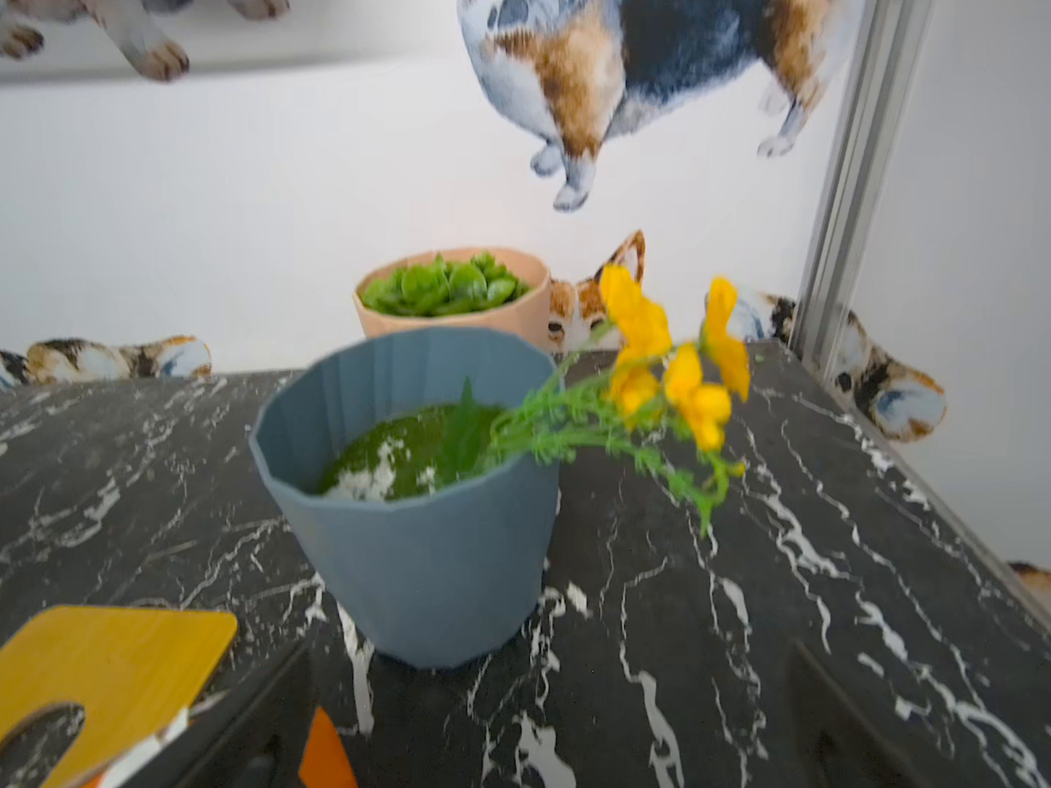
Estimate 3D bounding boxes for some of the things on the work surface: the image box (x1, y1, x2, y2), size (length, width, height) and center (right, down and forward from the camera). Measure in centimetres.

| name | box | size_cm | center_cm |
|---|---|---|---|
| blue plant pot | [249, 329, 558, 668] | [13.5, 13.1, 11.7] | [-4.9, 5.3, 26.4] |

